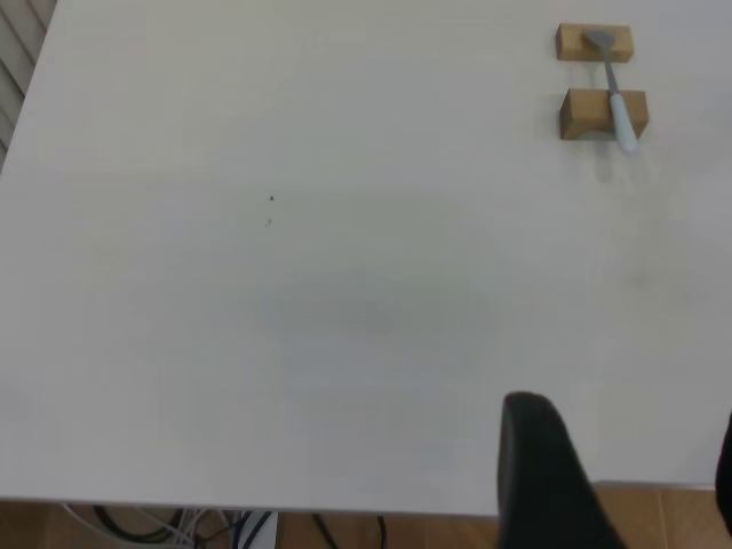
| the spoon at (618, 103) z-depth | 55.2cm |
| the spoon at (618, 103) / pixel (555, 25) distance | 12.8cm |
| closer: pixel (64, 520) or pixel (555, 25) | pixel (555, 25) |
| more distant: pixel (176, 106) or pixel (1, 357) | pixel (176, 106) |
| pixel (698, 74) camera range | 61.1cm |
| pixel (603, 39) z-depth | 61.0cm |
